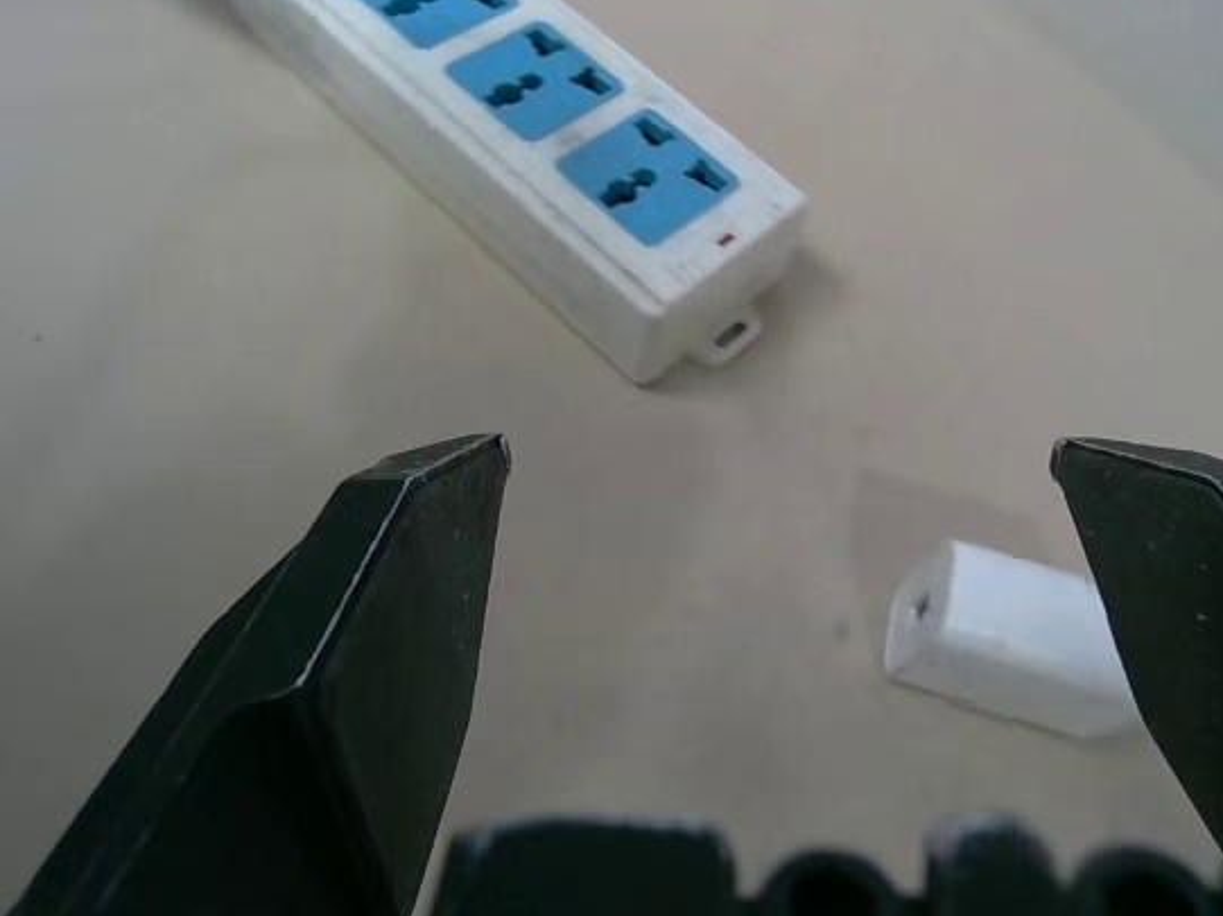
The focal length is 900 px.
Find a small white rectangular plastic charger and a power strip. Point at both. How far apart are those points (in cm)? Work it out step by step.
Small white rectangular plastic charger: pixel (998, 632), depth ~ 18.1 cm
Power strip: pixel (575, 163), depth ~ 21.8 cm
Difference in the image plane ~ 13.8 cm
Depth difference = 21.8 - 18.1 = 3.7 cm
Distance = sqrt(difference in the image plane**2 + depth difference**2) = sqrt(13.8**2 + 3.7**2) = 14.3 cm
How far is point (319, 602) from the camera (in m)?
0.064
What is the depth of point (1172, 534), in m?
0.080
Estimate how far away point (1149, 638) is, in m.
0.084
